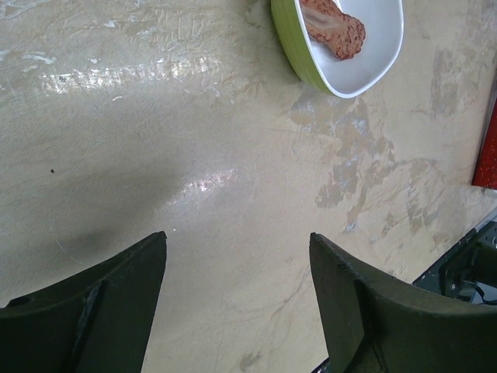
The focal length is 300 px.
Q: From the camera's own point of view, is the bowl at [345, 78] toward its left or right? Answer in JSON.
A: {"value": "right"}
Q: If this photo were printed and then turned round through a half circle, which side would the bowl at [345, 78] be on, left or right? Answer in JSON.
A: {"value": "left"}
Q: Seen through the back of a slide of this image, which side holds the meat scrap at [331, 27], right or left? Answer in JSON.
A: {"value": "left"}
